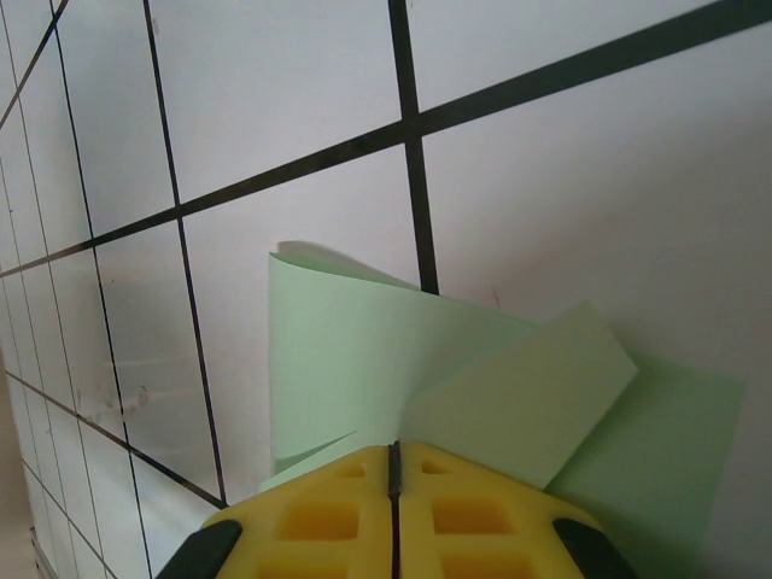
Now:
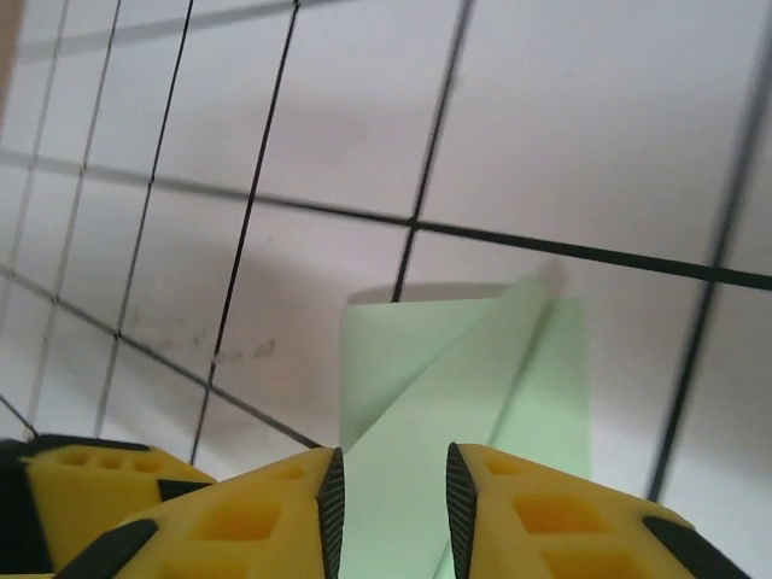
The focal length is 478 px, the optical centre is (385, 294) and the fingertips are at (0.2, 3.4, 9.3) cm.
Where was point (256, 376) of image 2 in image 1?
[146, 424]
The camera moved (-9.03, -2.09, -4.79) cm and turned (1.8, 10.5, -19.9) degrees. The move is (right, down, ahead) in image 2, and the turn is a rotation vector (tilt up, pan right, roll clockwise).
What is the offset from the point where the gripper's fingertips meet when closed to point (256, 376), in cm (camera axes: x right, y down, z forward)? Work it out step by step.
In image 1: (146, 424)
Lens distortion: small
Corrected for the turn = (146, 424) rotated by (-1.8, -10.5, 19.9) degrees = (-16, 340)
Shift in x = -16 - 256 = -272 px
Pixels from centre = -16 - 385 = -401 px
Depth = (focal length * move right - pixels from centre * move ahead) / shift = (478 * (-9.03) - (-401) * (-4.79)) / (-272) = (-4316.34 - 1920.79) / (-272) = -6237.13 / (-272) = 22.9 cm
Right of the camera = (x - centre x) * depth / focal length = (256 - 385) * 22.9 / 478 = -6.2 cm
Down from the camera = (y - centre y) * depth / focal length = (376 - 294) * 22.9 / 478 = 3.9 cm
Offset = (right, down, depth) - fingertips = (-6.2, 3.9, 22.9) - (0.2, 3.4, 9.3) = (-6.4, 0.5, 13.6) cm
Between the fingers? no
